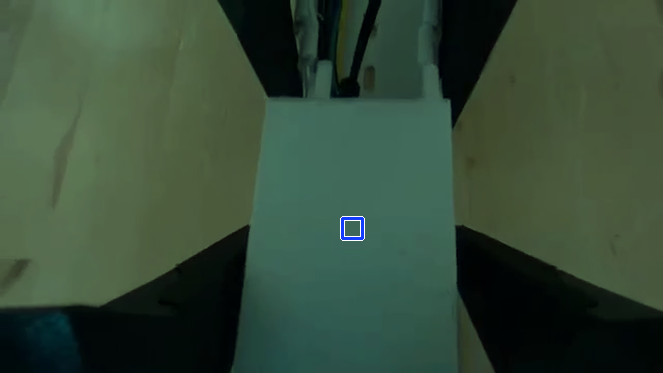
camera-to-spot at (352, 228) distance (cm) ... 8
